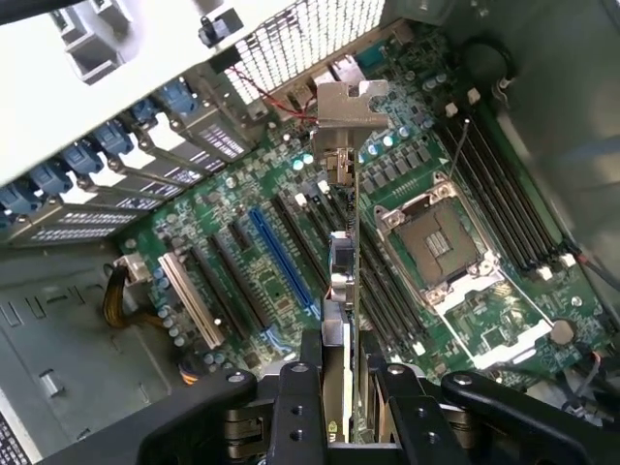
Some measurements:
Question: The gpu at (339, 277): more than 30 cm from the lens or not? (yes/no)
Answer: No

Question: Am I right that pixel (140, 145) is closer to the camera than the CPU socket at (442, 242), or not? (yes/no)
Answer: Yes

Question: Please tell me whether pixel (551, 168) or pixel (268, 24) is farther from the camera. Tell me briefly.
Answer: Of pixel (551, 168) and pixel (268, 24), the one farther from the camera is pixel (551, 168).

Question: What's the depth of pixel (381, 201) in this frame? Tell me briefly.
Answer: From the lens, pixel (381, 201) is about 31.0 cm away.

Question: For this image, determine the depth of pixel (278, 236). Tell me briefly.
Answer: The z-distance from the camera to pixel (278, 236) is 31.4 cm.

